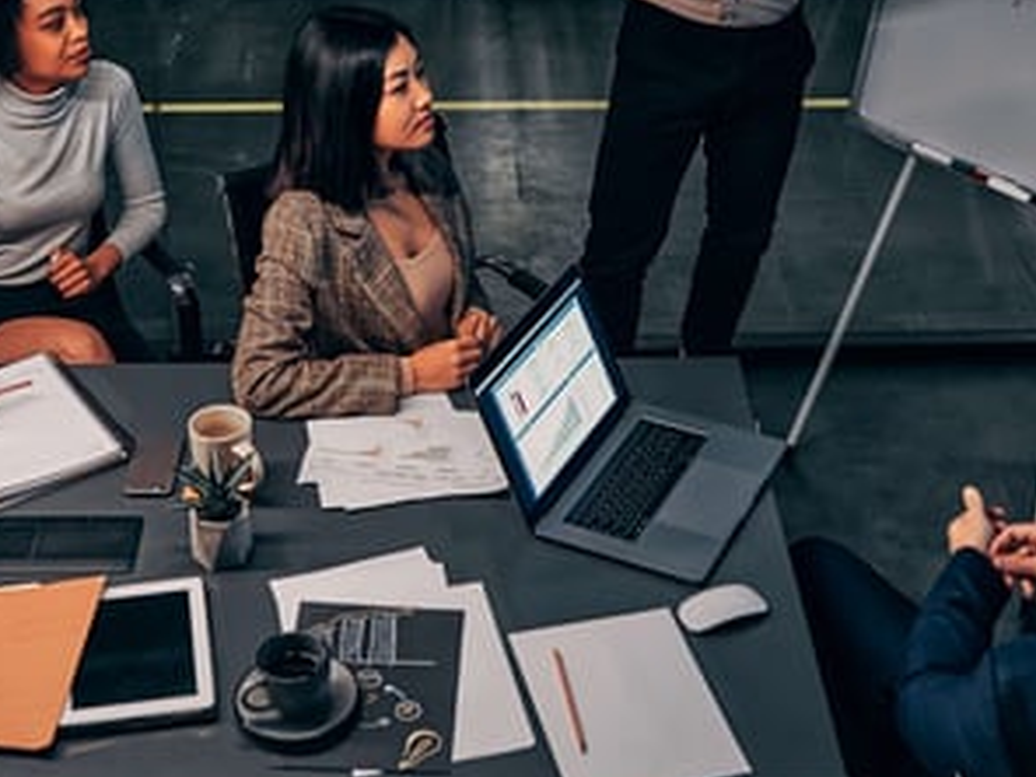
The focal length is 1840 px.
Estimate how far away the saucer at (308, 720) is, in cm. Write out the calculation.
Edges: (231, 709), (360, 709)
True span ≈ 16.7 cm
Span in the image = 360 − 231 = 129 px
Depth = focal length × true span ÷ span in the image = 1840 × 16.7 ÷ 129 = 238.2 cm
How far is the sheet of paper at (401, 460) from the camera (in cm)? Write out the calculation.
Edges: (297, 478), (498, 457)
True span ≈ 31.6 cm
Span in the image = √((498 − 297)² + (478 − 457)²) = 202 px
Depth = focal length × true span ÷ span in the image = 1840 × 31.6 ÷ 202 = 287.8 cm
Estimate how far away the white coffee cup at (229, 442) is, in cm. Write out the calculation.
Edges: (241, 407), (241, 486)
True span ≈ 11.9 cm
Span in the image = 486 − 407 = 79 px
Depth = focal length × true span ÷ span in the image = 1840 × 11.9 ÷ 79 = 277.2 cm
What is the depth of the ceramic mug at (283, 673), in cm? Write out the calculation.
Edges: (234, 700), (328, 700)
True span ≈ 12.4 cm
Span in the image = 328 − 234 = 94 px
Depth = focal length × true span ÷ span in the image = 1840 × 12.4 ÷ 94 = 242.7 cm
